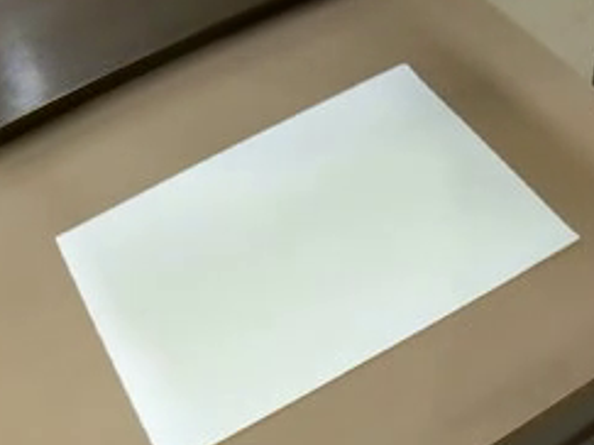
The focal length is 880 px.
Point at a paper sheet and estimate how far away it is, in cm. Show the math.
Location: (345, 228)
Endpoints: (110, 355), (490, 150)
Size in the image = √((490 - 110)² + (355 - 150)²) = 432 px
Real size ≈ 29.3 cm
Depth = focal length · real size / size in the image = 880 · 29.3 / 432 = 59.7 cm
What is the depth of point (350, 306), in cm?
54.5
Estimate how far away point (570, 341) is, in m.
0.508
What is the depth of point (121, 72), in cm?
68.3
